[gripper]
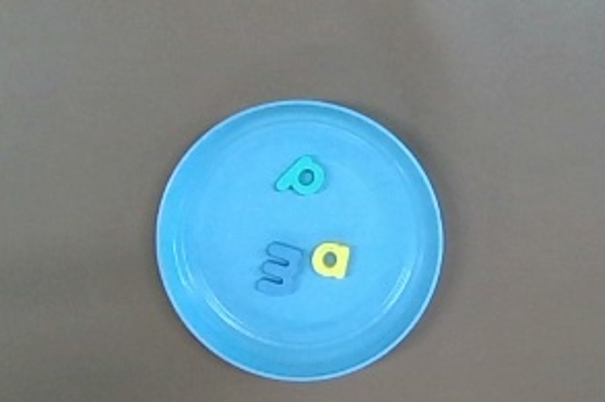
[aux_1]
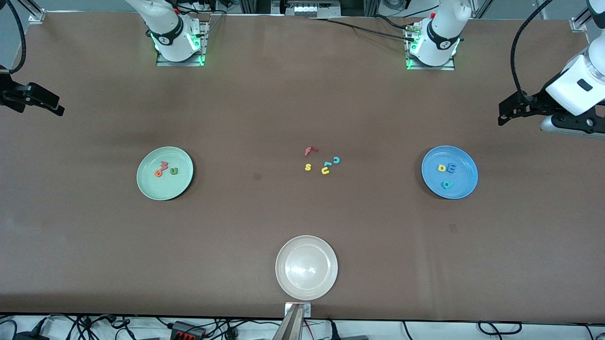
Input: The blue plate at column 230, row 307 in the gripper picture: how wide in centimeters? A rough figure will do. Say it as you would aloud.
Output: Twenty centimetres
